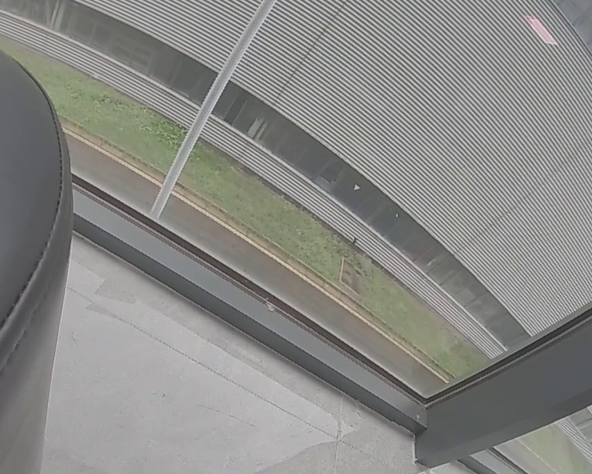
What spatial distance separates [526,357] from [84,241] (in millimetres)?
940

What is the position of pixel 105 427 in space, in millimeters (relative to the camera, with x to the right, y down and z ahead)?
(-268, 255, 406)

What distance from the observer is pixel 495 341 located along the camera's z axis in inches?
29.39

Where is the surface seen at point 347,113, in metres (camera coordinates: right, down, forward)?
(0.079, -0.188, 0.558)

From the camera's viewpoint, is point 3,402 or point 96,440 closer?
point 3,402

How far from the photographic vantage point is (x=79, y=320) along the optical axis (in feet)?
1.62

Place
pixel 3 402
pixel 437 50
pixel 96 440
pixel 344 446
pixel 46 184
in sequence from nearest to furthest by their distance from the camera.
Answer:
pixel 3 402 < pixel 46 184 < pixel 96 440 < pixel 437 50 < pixel 344 446

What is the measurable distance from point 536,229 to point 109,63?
77.1cm

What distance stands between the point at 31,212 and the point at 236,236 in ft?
1.94

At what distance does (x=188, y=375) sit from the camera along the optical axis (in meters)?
0.55

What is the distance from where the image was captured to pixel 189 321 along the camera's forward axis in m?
0.62

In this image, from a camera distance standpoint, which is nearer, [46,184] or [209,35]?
[46,184]

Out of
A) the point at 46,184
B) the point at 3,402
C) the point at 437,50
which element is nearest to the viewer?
the point at 3,402

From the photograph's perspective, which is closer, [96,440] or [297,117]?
[96,440]

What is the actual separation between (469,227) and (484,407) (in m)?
0.41

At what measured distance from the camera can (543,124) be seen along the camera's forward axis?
20.85 inches

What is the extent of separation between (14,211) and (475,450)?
909 mm

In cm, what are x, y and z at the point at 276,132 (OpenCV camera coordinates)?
(-2.9, -16.8, 59.1)

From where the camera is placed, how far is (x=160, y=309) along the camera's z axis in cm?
60.3

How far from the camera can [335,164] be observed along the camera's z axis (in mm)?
607

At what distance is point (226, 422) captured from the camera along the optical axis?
52.8 centimetres

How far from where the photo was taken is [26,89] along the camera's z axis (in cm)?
14.3

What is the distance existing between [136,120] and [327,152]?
32.1 cm
